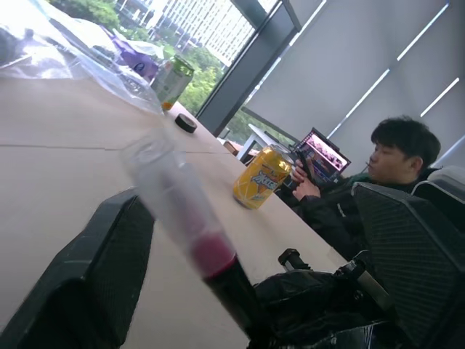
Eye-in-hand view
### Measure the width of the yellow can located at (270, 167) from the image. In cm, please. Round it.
Roughly 6 centimetres.

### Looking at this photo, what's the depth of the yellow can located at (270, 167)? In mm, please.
Looks like 472 millimetres.

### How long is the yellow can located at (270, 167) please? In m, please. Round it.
About 0.11 metres, I think.

